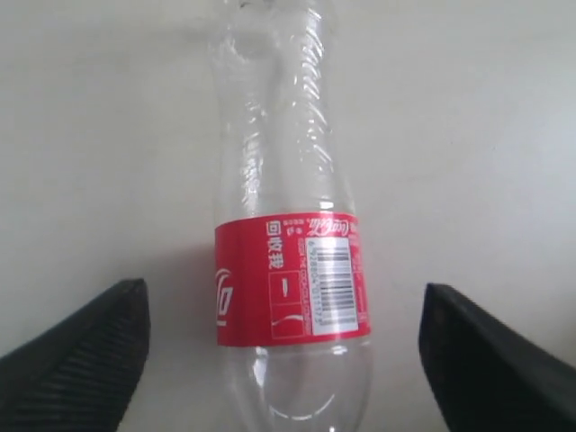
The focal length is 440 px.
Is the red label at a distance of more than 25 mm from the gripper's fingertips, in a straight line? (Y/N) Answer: Y
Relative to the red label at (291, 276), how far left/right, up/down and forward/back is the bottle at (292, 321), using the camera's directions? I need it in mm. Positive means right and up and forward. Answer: [1, -15, -4]
